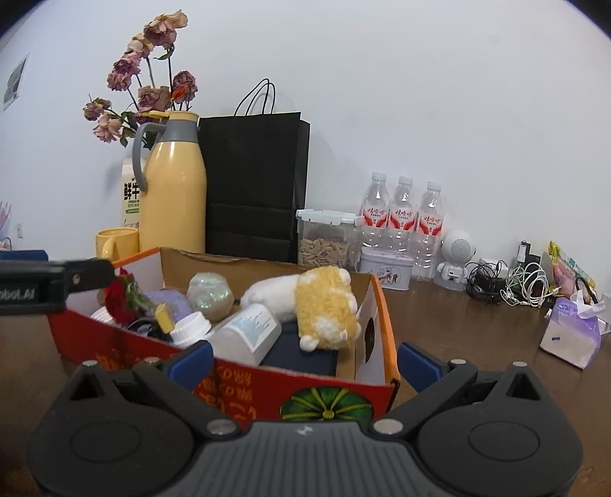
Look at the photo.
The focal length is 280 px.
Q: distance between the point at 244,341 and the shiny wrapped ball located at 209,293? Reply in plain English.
13.1 centimeters
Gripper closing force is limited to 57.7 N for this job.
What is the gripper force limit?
57.7 N
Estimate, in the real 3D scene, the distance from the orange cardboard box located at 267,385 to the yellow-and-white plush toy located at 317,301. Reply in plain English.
Straight line: 10.1 centimeters.
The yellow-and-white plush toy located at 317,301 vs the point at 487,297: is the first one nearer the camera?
Yes
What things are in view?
In view are a red cardboard box, a plush toy, a shiny wrapped ball, a white bottle, a red flower, a yellow jug, a mug, a black bag, water bottles, clear containers, cables and a purple-and-white packet.
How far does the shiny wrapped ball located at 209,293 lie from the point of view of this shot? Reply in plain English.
The depth is 31.3 centimeters.
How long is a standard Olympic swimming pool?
A standard Olympic swimming pool is 50 metres long.
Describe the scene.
A robot gripper faces an open red cardboard box of mixed items on a dark brown table. Behind the box are a yellow jug, dried-looking flowers, a black paper bag and three water bottles. Cables and a small white fan-like device sit to the right, against a plain white wall.
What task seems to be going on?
Picking or sorting items in a box
